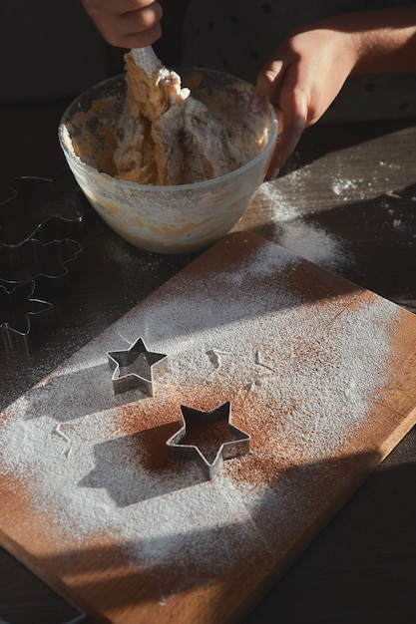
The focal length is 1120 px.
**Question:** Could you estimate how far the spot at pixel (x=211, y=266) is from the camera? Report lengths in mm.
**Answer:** Close to 1136 mm.

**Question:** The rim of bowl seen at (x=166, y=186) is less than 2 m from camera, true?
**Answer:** Yes.

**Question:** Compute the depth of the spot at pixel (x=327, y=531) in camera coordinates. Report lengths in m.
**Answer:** It's about 0.948 m away.

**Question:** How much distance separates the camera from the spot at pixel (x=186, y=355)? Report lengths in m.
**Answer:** Roughly 1.054 m.

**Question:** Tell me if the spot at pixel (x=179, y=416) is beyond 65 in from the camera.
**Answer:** No.

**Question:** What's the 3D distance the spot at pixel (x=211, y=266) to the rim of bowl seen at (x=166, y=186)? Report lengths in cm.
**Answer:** The distance is about 10.9 cm.

